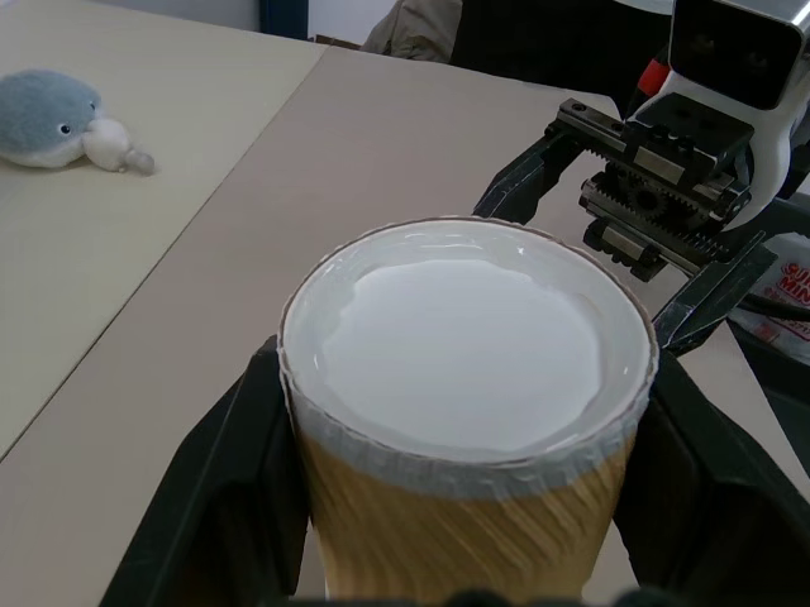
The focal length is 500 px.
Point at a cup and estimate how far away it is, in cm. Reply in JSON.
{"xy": [468, 363], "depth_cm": 7.1}
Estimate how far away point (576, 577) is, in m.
0.072
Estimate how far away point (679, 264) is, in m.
0.192
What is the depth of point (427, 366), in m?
0.070
